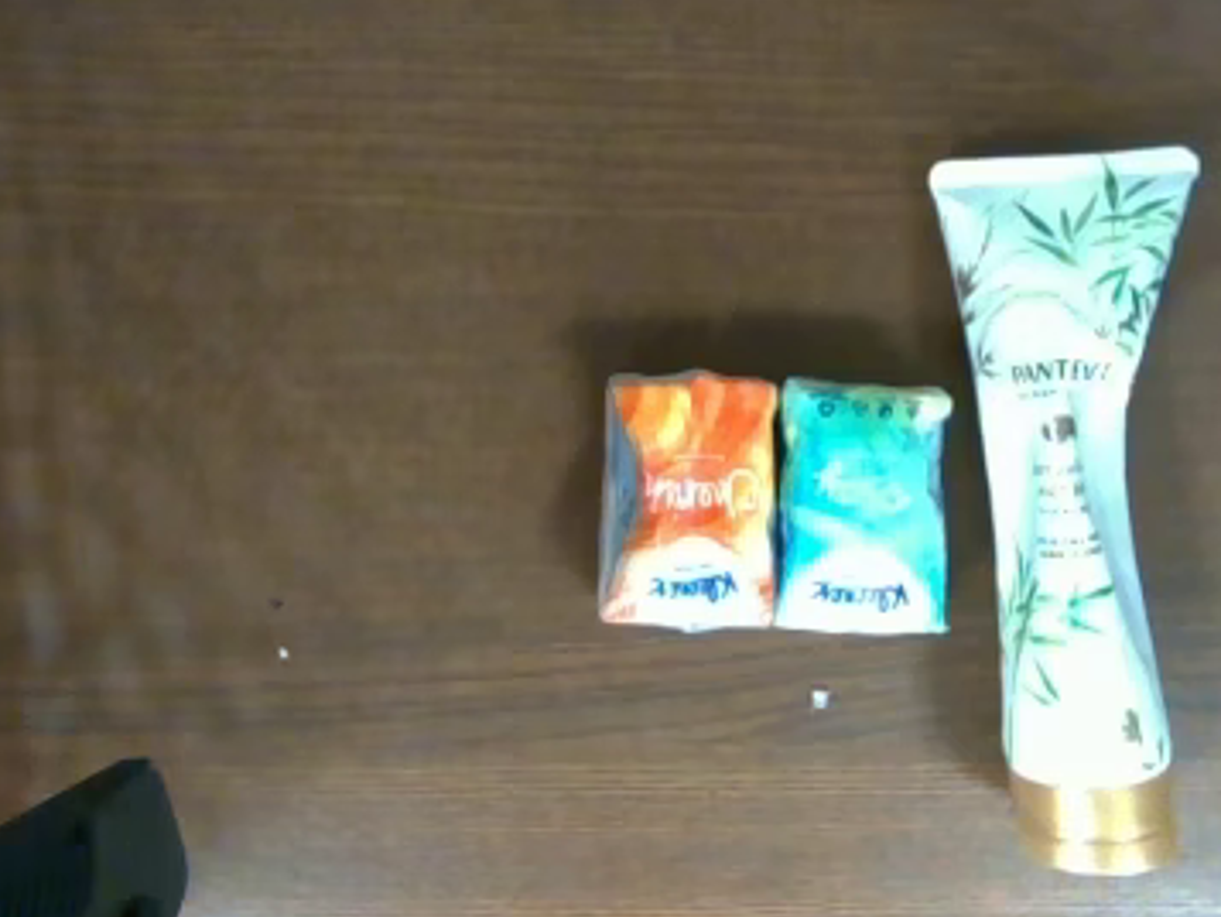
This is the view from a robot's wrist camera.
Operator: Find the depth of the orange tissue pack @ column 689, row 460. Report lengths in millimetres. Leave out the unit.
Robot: 327
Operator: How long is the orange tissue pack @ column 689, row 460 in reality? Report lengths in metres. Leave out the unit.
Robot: 0.075
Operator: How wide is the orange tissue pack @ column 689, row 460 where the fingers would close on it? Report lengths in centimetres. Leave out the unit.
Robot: 5.1
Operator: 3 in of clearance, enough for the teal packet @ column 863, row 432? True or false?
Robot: true
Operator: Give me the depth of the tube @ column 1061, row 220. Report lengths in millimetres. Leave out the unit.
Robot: 323
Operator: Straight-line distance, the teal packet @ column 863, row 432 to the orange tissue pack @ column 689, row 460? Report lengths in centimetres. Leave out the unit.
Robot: 5.2
